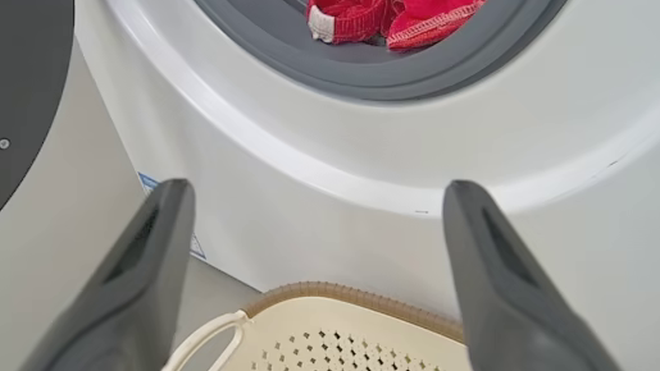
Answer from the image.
the spot at 155,27 camera depth: 0.506 metres
range the spot at 215,86 to the spot at 628,166: 0.317 metres
the spot at 215,86 depth from viewpoint: 0.507 metres
spatial distance the spot at 263,174 to the spot at 318,19: 0.143 metres
